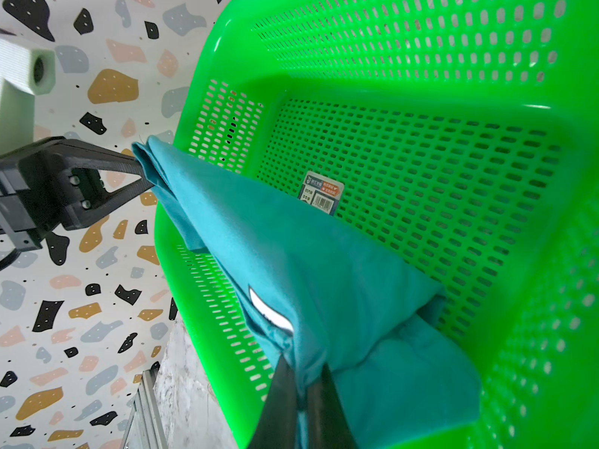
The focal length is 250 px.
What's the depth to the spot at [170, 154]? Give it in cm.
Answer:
Approximately 18.7 centimeters.
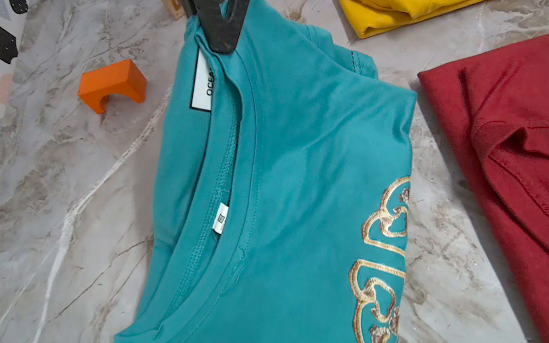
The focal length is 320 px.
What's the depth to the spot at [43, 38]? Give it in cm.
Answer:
Approximately 44.8 centimeters.
